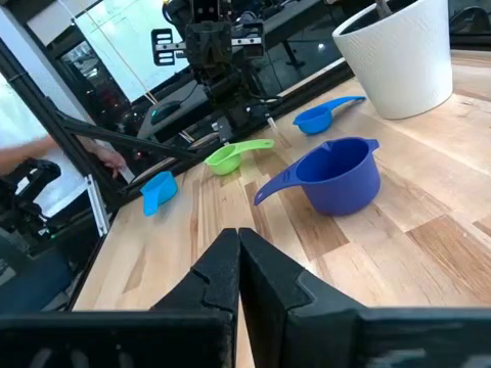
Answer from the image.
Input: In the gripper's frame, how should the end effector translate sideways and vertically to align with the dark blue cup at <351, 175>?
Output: Go 130 mm to the right and 50 mm down.
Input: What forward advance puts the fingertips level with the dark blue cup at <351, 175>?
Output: Looks like 213 mm.
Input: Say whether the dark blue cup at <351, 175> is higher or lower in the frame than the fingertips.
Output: In the frame, the dark blue cup at <351, 175> appears higher than the fingertips.
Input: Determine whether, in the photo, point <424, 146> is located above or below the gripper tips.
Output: In the photo, point <424, 146> is above the gripper tips.
